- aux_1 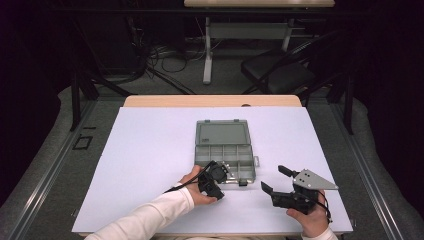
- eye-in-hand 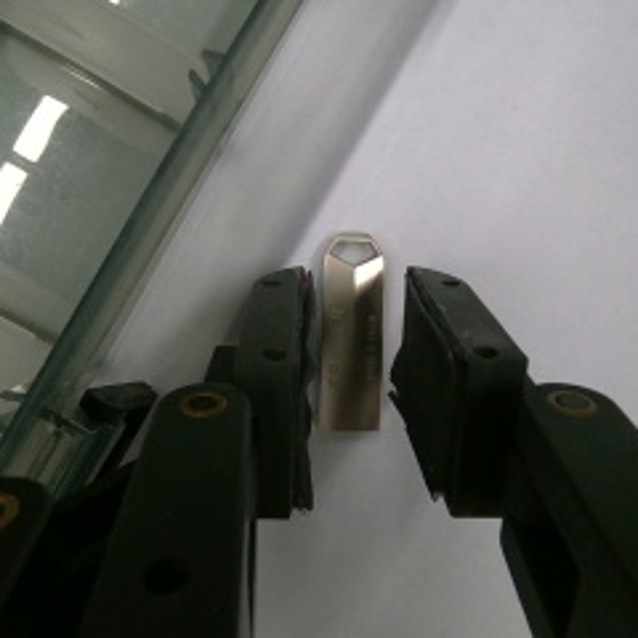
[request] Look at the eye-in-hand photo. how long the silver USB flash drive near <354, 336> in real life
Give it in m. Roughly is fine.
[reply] About 0.04 m
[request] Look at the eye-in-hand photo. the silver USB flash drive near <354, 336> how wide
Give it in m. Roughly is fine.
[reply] About 0.01 m
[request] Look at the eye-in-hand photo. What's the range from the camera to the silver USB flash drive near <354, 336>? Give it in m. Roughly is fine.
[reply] About 0.10 m
